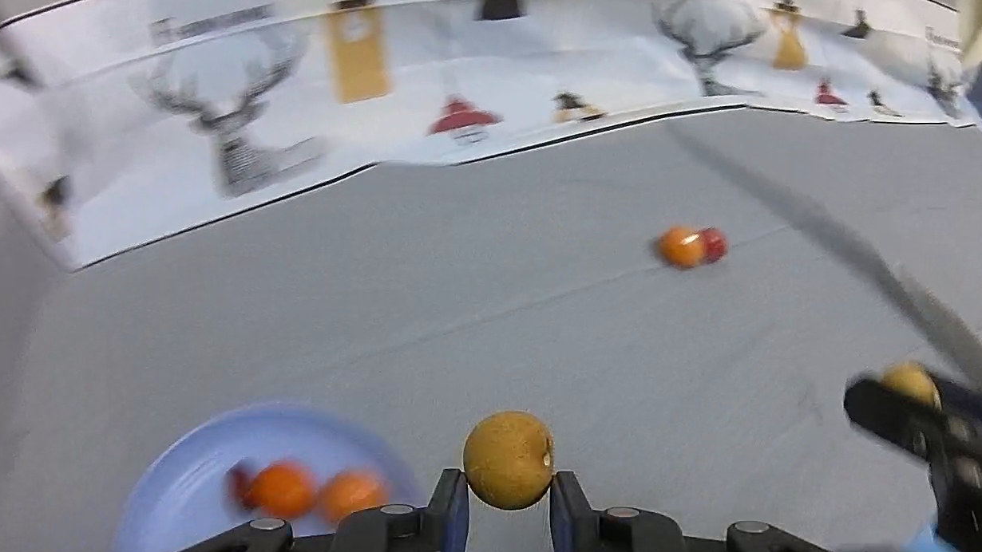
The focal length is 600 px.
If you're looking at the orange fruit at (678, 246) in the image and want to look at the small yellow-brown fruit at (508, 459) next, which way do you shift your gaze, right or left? Left
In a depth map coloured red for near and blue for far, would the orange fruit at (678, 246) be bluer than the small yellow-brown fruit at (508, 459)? Yes
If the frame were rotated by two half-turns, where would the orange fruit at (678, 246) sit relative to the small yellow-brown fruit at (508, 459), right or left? Right
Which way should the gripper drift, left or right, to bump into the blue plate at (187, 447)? Left
